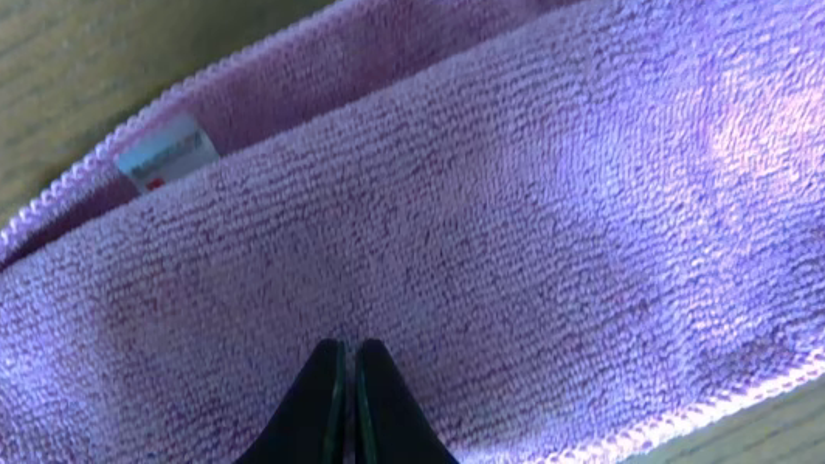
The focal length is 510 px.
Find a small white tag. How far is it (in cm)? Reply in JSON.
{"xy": [176, 151], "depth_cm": 10.9}
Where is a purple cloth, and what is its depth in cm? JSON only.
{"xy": [520, 190], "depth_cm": 9.4}
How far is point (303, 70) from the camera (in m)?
0.110
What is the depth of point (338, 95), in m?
0.111
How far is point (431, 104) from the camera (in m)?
0.096
